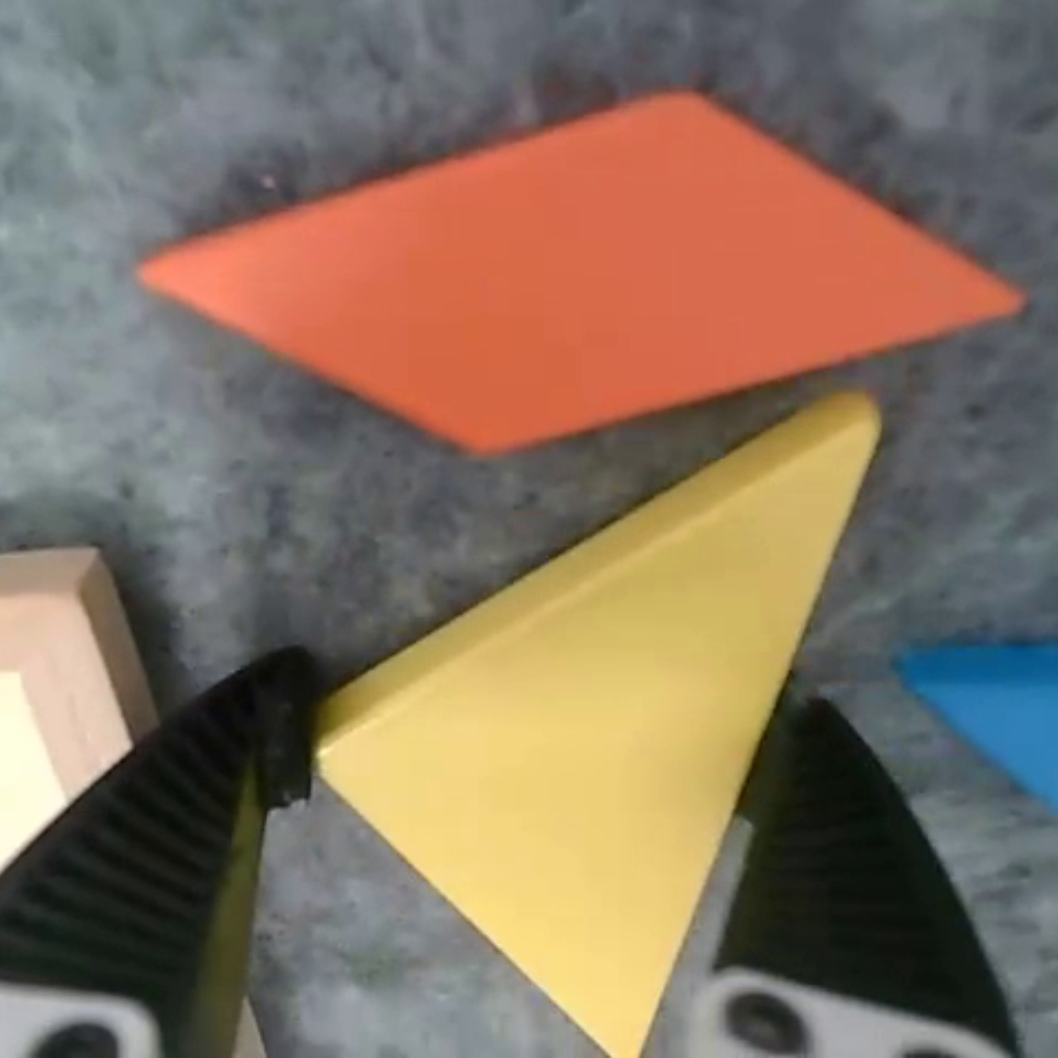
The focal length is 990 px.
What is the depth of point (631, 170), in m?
0.08
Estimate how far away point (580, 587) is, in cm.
10.1
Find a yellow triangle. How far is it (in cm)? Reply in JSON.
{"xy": [583, 816], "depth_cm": 11.9}
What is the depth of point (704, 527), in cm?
9.8
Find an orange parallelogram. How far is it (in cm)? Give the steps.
Location: (583, 263)
Edge pixels: (540, 132), (616, 420)
Span in the image = √((616 − 540)² + (420 − 132)²) = 298 px
True span ≈ 2.5 cm
Depth = focal length × true span ÷ span in the image = 990 × 2.5 ÷ 298 = 8.3 cm
